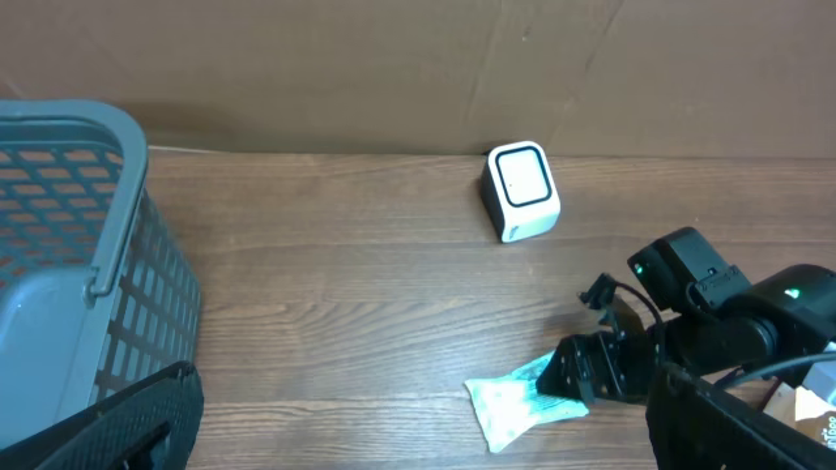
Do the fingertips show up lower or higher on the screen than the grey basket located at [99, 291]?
The fingertips are lower in the picture.
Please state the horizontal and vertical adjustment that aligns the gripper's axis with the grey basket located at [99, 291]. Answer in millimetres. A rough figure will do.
Move 222 millimetres left and 90 millimetres down.
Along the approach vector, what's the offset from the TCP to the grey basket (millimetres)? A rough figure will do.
Something like 172 millimetres.
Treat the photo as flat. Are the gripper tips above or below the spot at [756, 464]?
In the photo, the gripper tips are above the spot at [756, 464].
